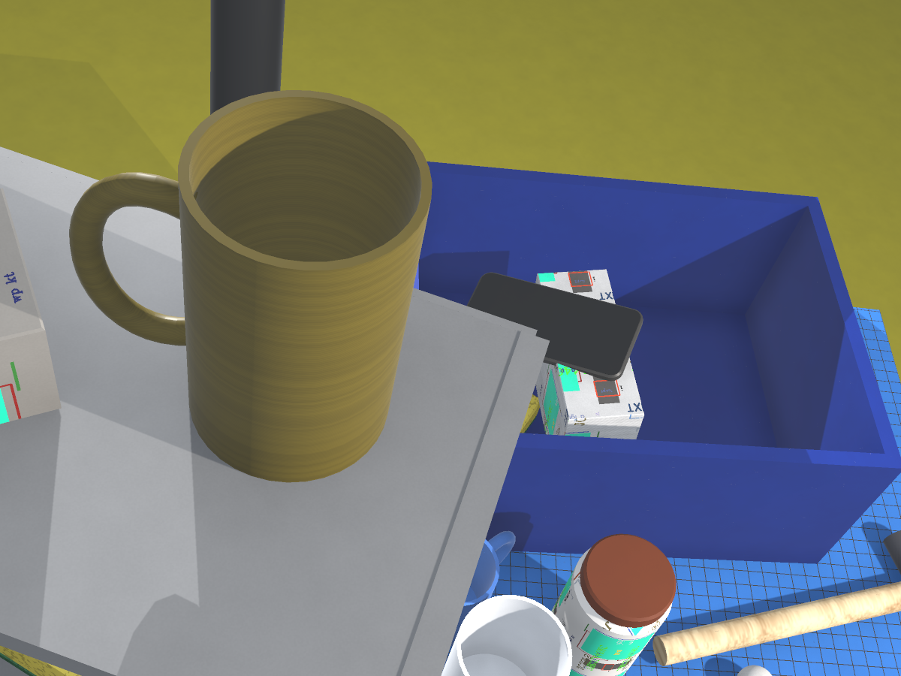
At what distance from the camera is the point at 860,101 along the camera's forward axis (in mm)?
3020

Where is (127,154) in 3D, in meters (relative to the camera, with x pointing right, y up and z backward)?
(-0.713, 0.405, -2.488)

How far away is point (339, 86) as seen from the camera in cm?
273.2

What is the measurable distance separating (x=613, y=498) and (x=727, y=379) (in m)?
0.281

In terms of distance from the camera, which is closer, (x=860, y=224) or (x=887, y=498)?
(x=887, y=498)

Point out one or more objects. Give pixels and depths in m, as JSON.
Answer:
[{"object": "jar", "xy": [615, 604], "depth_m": 0.827}]

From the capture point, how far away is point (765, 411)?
3.688 ft

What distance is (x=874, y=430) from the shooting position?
3.024 feet

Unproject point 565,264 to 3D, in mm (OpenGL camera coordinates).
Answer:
(115, 73, -1126)

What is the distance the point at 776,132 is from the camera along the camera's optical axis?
2.885 m

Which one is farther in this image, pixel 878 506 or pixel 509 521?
pixel 878 506

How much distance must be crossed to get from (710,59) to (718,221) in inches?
82.48

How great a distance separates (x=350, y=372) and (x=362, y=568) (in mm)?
70

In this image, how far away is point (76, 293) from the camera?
417 millimetres

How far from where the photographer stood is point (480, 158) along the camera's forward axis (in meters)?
2.655

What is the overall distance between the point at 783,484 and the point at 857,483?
0.061 m

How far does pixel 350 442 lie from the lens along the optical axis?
37.6 centimetres

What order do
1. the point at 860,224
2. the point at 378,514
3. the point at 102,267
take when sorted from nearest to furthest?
the point at 102,267, the point at 378,514, the point at 860,224
